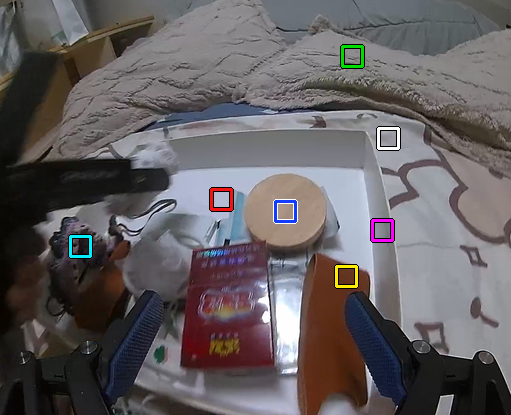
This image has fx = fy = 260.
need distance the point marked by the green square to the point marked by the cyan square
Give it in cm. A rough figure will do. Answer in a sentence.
The distance of the point marked by the green square from the point marked by the cyan square is about 53 cm.
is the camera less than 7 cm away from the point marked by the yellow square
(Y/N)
N
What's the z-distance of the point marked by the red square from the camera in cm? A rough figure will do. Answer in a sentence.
In this image, the depth of the point marked by the red square is roughly 29 cm.
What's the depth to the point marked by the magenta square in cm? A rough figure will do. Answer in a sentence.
Relative to the camera, the point marked by the magenta square sits at a depth of 18 cm.
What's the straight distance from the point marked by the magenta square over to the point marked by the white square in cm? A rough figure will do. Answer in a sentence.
The real-world distance between the point marked by the magenta square and the point marked by the white square is approximately 19 cm.
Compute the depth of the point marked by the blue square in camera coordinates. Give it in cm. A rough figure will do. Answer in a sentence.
In camera coordinates, the point marked by the blue square has a depth of 20 cm.
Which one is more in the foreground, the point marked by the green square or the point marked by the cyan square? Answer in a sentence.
Of the point marked by the green square and the point marked by the cyan square, nearest the camera position is the point marked by the cyan square.
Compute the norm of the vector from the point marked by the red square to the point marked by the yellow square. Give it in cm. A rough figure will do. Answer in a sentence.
The distance from the point marked by the red square to the point marked by the yellow square is 17 cm.
